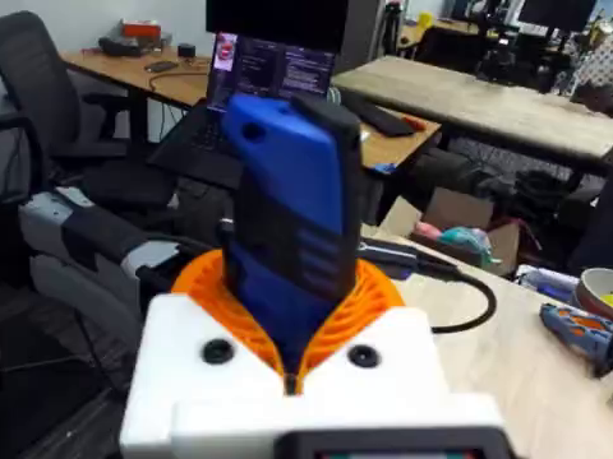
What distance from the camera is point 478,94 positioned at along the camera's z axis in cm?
240.3

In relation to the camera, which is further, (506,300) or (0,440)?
(0,440)

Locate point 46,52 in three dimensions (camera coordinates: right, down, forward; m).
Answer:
(-0.931, -0.635, 1.610)

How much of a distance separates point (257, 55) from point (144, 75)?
974mm

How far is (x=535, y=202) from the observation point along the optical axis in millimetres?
2651

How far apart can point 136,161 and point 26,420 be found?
96.3cm

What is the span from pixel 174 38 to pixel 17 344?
5.688ft

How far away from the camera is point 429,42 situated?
14.011 feet

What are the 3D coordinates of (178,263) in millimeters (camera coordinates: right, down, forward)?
(-115, 30, 411)

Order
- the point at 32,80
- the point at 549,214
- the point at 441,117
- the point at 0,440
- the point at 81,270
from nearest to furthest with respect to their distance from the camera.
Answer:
1. the point at 81,270
2. the point at 0,440
3. the point at 32,80
4. the point at 441,117
5. the point at 549,214

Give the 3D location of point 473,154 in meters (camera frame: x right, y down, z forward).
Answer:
(1.261, -0.570, 3.626)

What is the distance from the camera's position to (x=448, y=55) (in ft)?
13.74

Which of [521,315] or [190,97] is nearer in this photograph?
[521,315]

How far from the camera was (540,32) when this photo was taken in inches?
166.55

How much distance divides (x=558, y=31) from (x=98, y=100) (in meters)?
3.97

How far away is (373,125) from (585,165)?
88.0 centimetres

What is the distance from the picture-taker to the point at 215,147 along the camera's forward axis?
1.09 meters

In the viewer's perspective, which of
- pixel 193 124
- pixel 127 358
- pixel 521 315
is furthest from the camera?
pixel 127 358

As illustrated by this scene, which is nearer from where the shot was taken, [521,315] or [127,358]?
[521,315]

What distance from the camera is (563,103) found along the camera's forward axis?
2488mm

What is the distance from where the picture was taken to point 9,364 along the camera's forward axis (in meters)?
1.53

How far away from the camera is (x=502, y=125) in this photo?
6.600 ft

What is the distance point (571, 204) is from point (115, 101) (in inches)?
91.50
